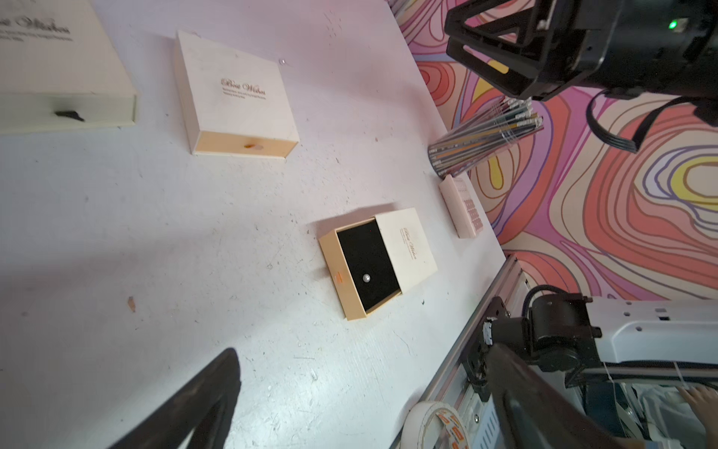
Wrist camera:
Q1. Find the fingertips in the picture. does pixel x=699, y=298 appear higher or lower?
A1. higher

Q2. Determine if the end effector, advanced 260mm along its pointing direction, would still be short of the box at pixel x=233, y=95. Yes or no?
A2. no

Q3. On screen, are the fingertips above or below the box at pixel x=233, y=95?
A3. below

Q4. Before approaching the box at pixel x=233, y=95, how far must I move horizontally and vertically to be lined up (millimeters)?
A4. left: 114mm; up: 80mm

